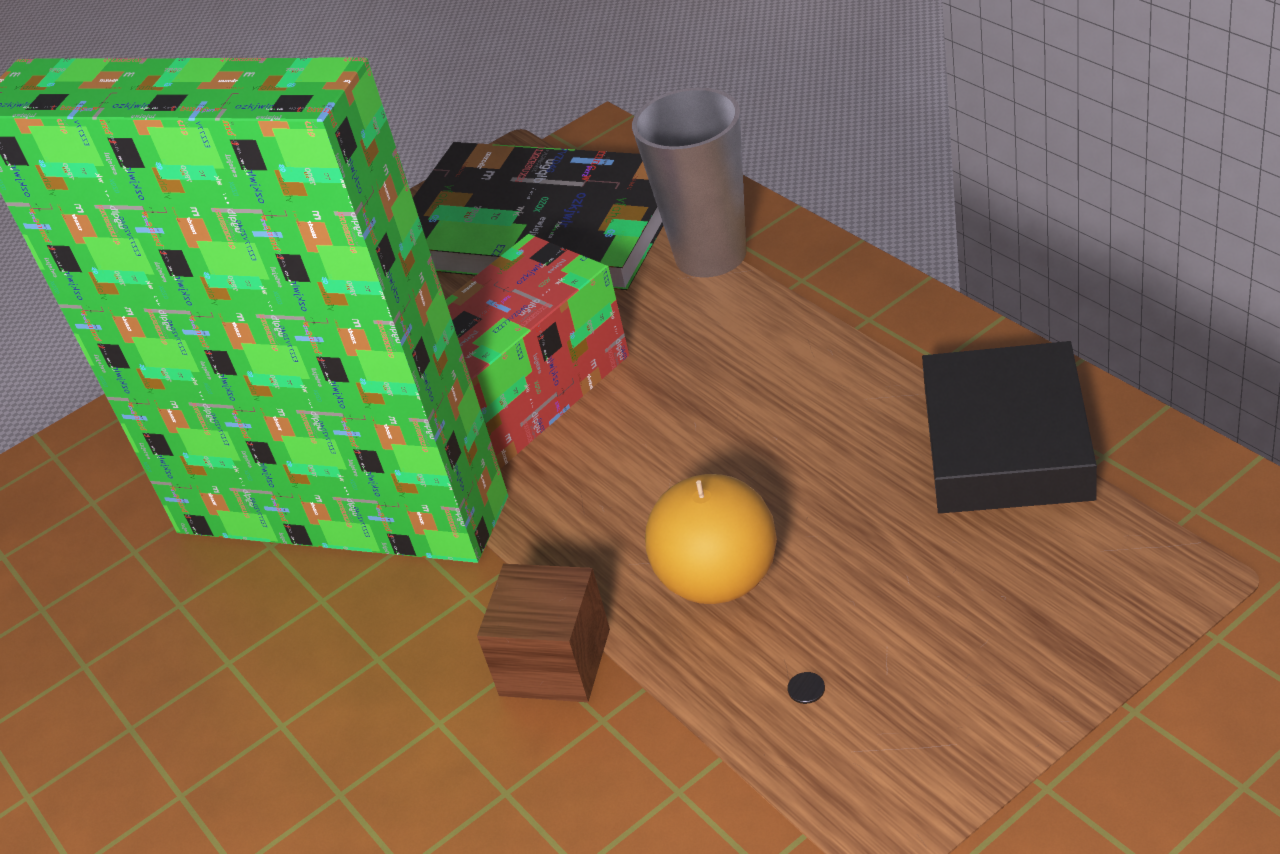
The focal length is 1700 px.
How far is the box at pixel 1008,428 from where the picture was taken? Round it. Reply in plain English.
Measured from the camera, the box at pixel 1008,428 is 0.90 m away.

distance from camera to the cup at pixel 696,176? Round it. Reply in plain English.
The cup at pixel 696,176 sits 1.03 m from the camera.

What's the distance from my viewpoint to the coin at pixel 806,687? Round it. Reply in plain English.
From the viewpoint of this photo, the coin at pixel 806,687 is 0.83 m away.

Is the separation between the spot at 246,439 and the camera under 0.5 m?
No.

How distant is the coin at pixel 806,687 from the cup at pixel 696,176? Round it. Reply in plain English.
Going straight from the cup at pixel 696,176 to the coin at pixel 806,687 covers 0.34 m.

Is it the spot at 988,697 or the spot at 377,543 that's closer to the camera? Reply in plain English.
Between the spot at 988,697 and the spot at 377,543, the one that comes first in depth is the spot at 988,697.

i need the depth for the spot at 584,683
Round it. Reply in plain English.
From the viewpoint of this photo, the spot at 584,683 is 0.85 m away.

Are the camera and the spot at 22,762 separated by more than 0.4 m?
Yes.

